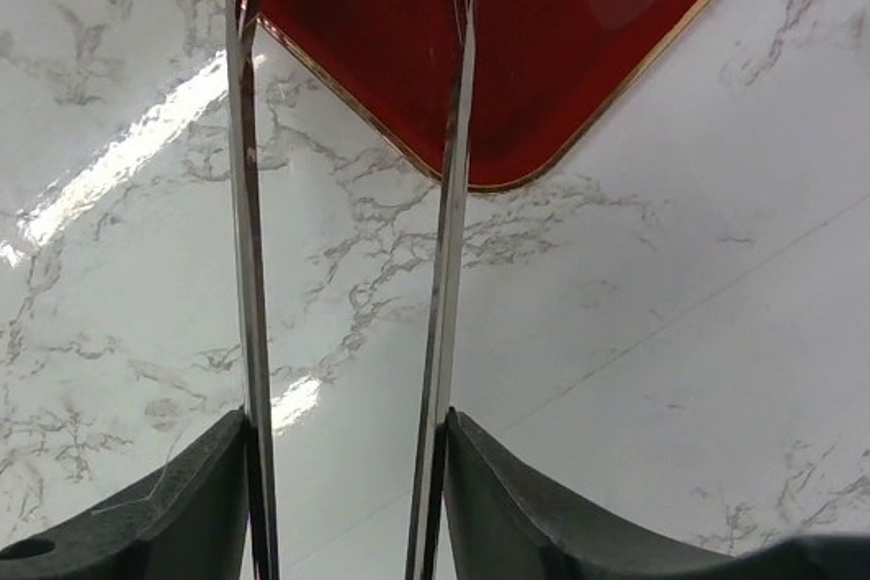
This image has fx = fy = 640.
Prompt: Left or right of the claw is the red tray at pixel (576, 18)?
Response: Right

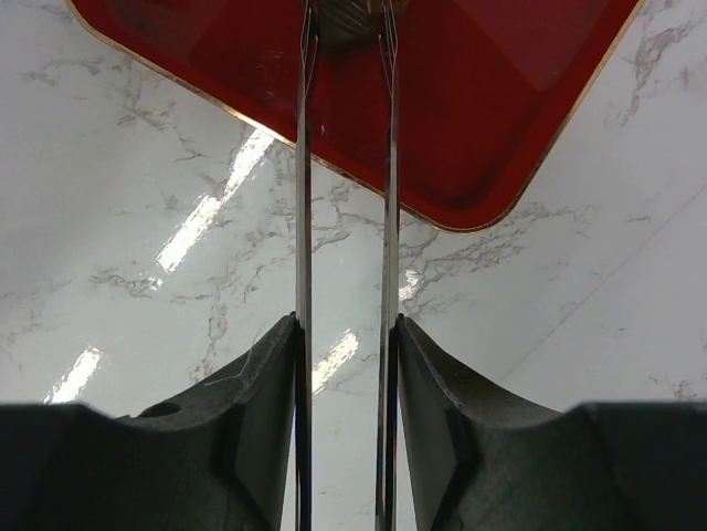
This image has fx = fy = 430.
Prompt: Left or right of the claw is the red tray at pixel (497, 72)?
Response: Right

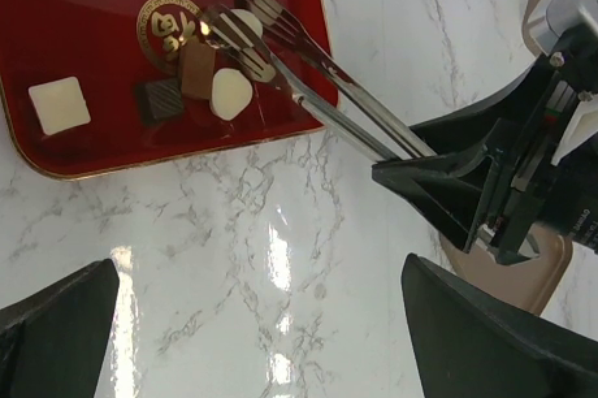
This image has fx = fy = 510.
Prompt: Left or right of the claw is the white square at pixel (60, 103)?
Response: Left

